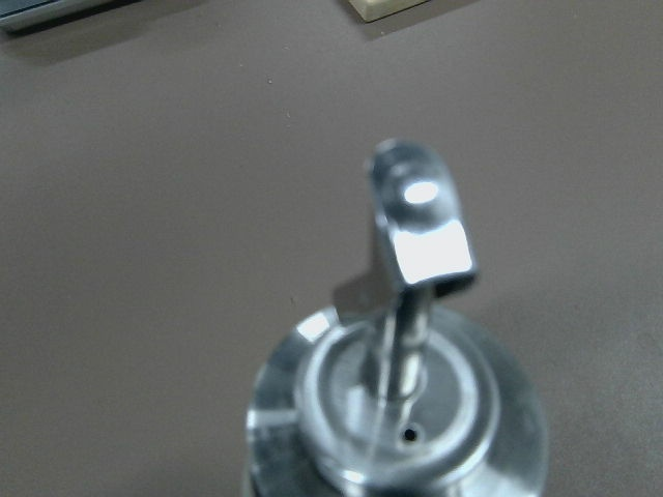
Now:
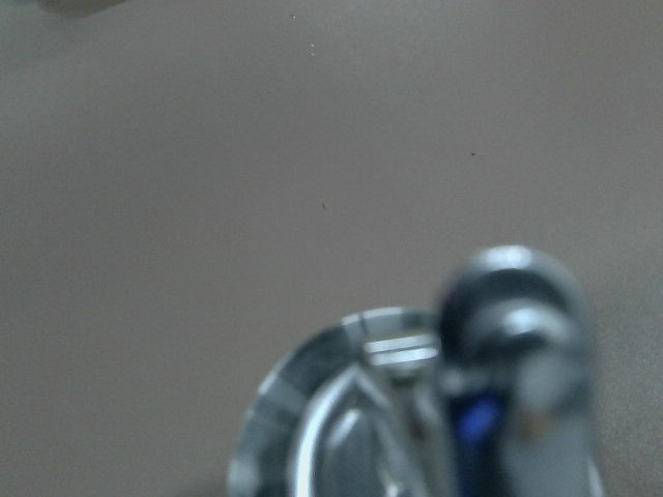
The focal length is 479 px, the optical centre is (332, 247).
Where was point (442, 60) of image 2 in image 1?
[421, 141]
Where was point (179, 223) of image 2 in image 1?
[138, 313]
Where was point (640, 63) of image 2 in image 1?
[619, 158]
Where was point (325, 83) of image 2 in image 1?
[300, 159]
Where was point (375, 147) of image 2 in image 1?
[349, 236]
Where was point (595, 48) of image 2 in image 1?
[575, 138]
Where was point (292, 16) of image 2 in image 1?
[268, 80]
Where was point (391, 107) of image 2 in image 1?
[367, 191]
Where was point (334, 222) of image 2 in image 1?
[303, 320]
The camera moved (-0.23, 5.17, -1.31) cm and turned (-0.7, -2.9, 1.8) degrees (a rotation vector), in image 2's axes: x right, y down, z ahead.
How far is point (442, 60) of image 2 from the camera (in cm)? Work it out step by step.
Same point in image 1: (421, 141)
Lens distortion: small
Without the rotation = (421, 141) rotated by (0.7, 2.9, -1.8) degrees = (443, 131)
Parallax in y = 131 - 60 = 71 px
Pixels from centre = 131 - 247 = -116 px
Depth = (focal length * move down - pixels from centre * move ahead) / parallax = (479 * 5.17 - (-116) * (-1.31)) / 71 = (2476.43 - 151.96) / 71 = 2324.47 / 71 = 32.7 cm
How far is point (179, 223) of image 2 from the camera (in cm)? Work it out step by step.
Same point in image 1: (138, 313)
Lens distortion: small
Without the rotation = (138, 313) rotated by (0.7, 2.9, -1.8) degrees = (168, 311)
Parallax in y = 311 - 223 = 88 px
Pixels from centre = 311 - 247 = 64 px
Depth = (focal length * move down - pixels from centre * move ahead) / parallax = (479 * 5.17 - 64 * (-1.31)) / 88 = (2476.43 - (-83.84)) / 88 = 2560.27 / 88 = 29.1 cm
